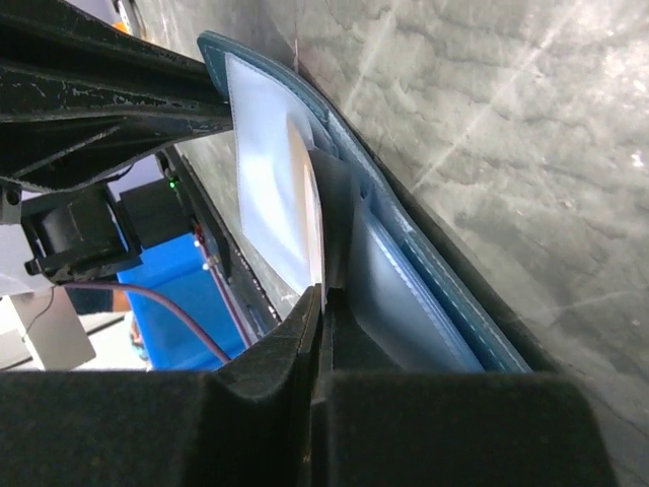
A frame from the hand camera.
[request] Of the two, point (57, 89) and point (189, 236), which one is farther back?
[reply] point (189, 236)
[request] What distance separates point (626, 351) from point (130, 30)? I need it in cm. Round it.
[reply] 41 centimeters
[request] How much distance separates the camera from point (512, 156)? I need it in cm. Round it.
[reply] 7 centimeters
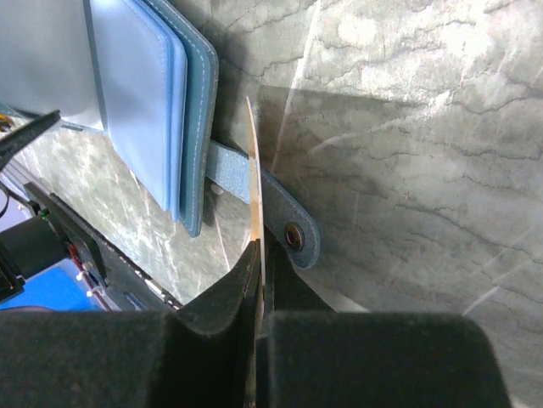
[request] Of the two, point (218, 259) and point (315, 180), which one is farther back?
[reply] point (218, 259)
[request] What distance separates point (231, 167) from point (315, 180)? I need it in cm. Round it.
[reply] 4 centimeters
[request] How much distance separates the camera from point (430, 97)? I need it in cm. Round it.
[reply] 8 centimeters
